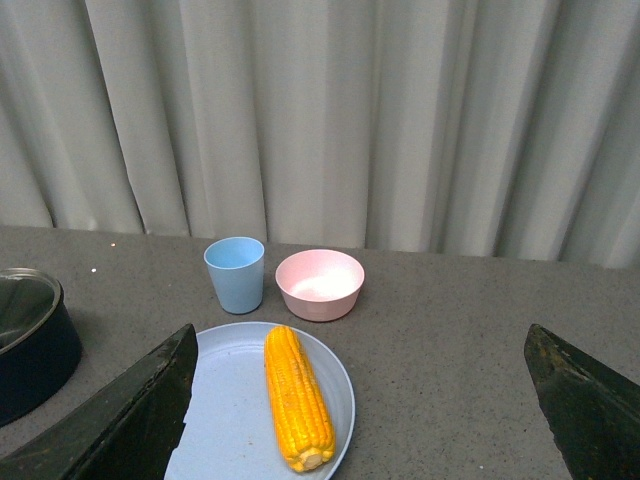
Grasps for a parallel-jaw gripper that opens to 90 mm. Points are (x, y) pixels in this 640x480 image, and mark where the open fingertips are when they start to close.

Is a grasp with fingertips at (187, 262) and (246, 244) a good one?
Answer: No

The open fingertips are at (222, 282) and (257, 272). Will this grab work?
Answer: No

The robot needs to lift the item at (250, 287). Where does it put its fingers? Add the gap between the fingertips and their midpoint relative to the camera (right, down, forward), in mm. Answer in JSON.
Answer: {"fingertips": [[202, 275], [270, 265]], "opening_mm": 90, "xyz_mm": [-111, 34, 529]}

